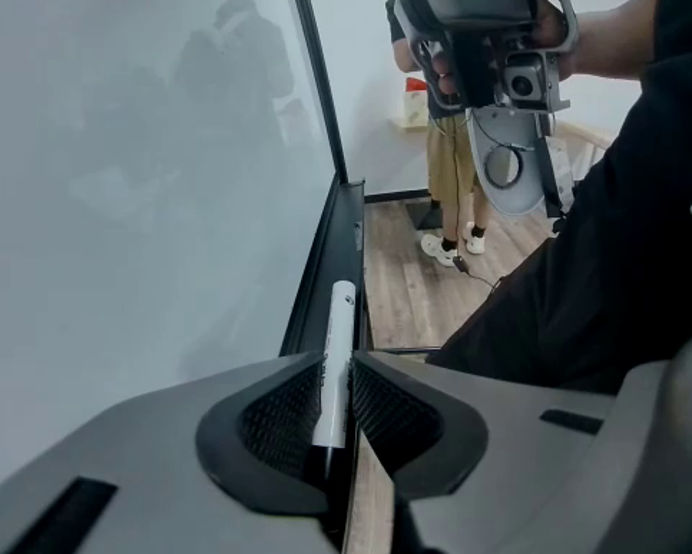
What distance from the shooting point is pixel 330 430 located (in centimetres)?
10.0

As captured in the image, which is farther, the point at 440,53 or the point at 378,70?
the point at 378,70

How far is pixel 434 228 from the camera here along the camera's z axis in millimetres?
1397

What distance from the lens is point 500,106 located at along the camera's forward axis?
126 millimetres

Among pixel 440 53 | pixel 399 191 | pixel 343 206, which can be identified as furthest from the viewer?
pixel 399 191

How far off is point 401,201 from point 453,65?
5.537 feet

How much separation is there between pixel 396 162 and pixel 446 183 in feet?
2.43

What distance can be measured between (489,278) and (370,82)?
1.47 metres

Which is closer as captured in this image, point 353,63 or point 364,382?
point 364,382

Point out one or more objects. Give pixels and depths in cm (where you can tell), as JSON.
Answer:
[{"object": "whiteboard marker", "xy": [338, 321]}, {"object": "wood-plank floor", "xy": [406, 284], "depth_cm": 115.8}]

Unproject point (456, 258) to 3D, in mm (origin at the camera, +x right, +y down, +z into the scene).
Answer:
(623, -93, 1155)

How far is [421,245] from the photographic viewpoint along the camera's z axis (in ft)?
4.17

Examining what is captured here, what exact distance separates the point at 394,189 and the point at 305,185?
5.295 feet

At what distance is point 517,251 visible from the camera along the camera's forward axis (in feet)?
3.87

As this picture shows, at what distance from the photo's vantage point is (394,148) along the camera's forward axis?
4.618 ft

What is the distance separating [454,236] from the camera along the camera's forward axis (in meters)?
1.09

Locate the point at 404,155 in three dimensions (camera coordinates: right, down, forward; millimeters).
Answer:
(453, -899, 1432)

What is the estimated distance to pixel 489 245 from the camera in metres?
1.24
